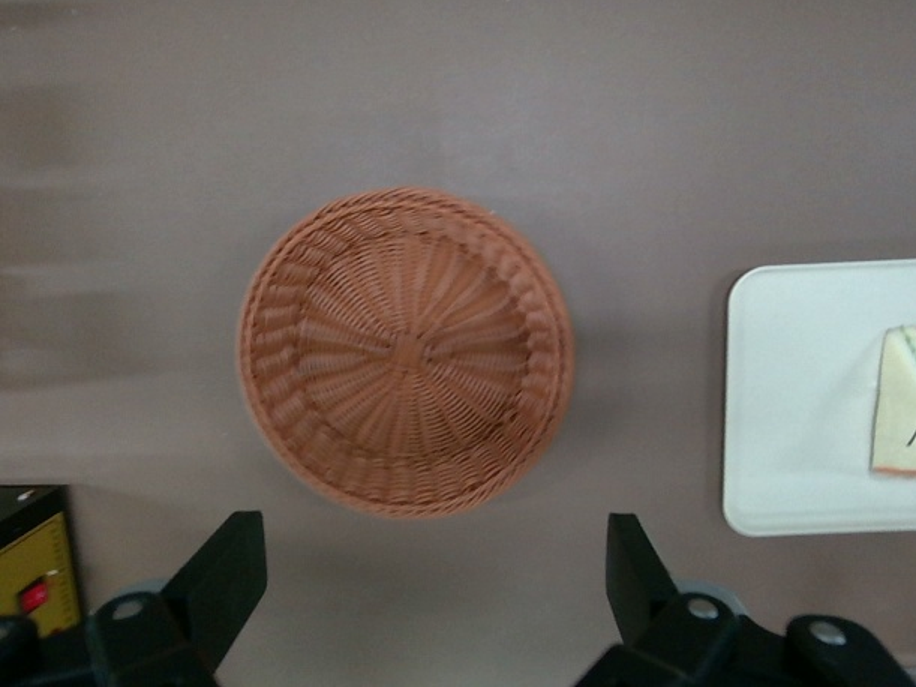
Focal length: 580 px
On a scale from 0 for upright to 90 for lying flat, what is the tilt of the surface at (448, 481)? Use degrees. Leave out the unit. 38
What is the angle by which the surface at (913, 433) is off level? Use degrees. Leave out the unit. 0
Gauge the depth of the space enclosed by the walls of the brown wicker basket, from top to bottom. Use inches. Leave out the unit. 2
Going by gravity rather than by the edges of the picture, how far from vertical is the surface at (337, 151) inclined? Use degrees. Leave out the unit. 90
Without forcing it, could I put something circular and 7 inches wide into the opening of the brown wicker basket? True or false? true
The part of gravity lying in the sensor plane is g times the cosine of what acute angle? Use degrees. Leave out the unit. 79
